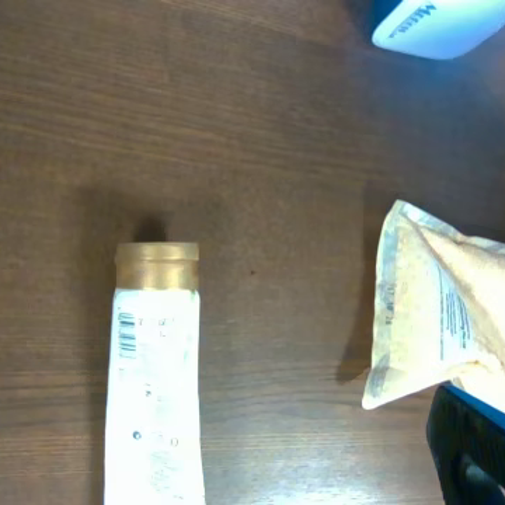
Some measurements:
Prompt: If objects in the photo were listed from top to bottom, which of the white label at [155, 467] or the packet at [473, 293] would come earlier?
Response: The packet

Prompt: A speaker who always confuses left and right asks for 'the left one' of the white label at [155, 467] and the packet at [473, 293] in this picture. Which do they actually want, the white label at [155, 467] or the packet at [473, 293]?
Response: The packet

Prompt: To keep the white label at [155, 467] in the shot while discarding one half, right or left, which half goes?
Response: Right

Prompt: If a banner gradually covered the image from the bottom up, which of the packet at [473, 293] or the white label at [155, 467] would be hidden first?
Response: The white label

